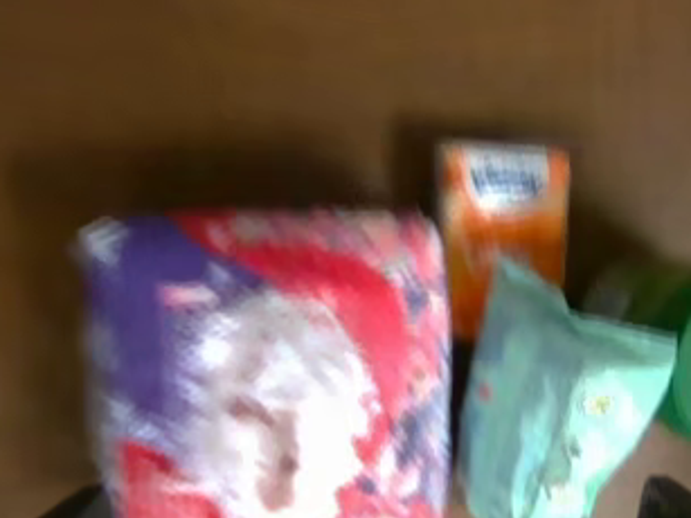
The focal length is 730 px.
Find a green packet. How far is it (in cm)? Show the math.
Location: (568, 370)
Edge pixels: (464, 397), (624, 456)
Apparent size = √((624 − 464)² + (456 − 397)²) = 171 px
True size ≈ 6.2 cm
Depth = focal length × true size / apparent size = 730 × 6.2 / 171 = 26.5 cm
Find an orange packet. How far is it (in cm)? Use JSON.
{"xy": [503, 203], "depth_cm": 28.8}
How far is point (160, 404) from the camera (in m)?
0.241
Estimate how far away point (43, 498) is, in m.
0.295
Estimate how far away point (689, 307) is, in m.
0.247
